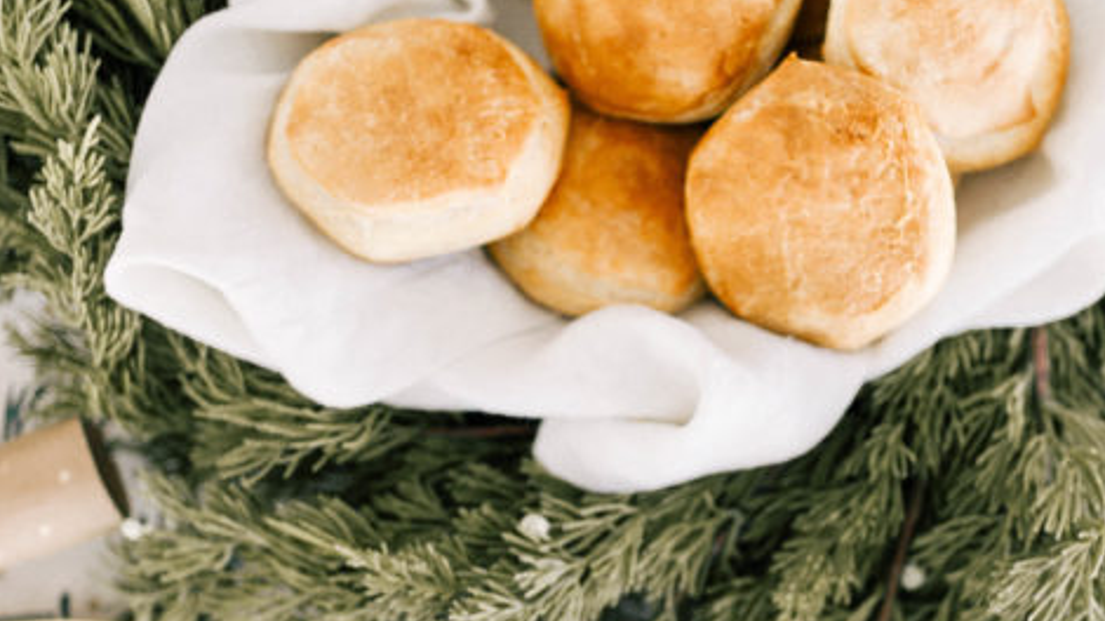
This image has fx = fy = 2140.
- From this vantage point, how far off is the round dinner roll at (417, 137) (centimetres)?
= 54.3
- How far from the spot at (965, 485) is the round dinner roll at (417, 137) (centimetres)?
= 20.5
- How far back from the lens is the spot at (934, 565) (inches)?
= 25.5
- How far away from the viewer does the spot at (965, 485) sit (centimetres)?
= 64.5
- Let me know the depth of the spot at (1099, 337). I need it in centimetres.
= 66.2
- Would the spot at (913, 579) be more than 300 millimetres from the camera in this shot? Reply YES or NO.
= YES
